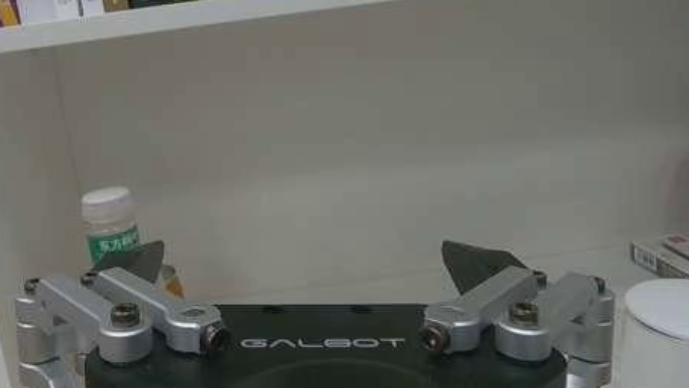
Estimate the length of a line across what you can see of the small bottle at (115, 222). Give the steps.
Physical size ≈ 3.9 cm
Edges: (86, 228), (135, 218)
Size in the image = √((135 - 86)² + (228 - 218)²) = 50 px
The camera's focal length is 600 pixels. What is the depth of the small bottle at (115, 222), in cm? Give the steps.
Depth = focal length × physical size / size in the image = 600 × 3.9 / 50 = 46.8 cm
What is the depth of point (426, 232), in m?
0.711
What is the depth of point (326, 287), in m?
0.718
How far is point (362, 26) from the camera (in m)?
0.669
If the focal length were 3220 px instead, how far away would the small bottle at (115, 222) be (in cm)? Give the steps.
Depth = focal length × physical size / size in the image = 3220 × 3.9 / 50 = 251.2 cm
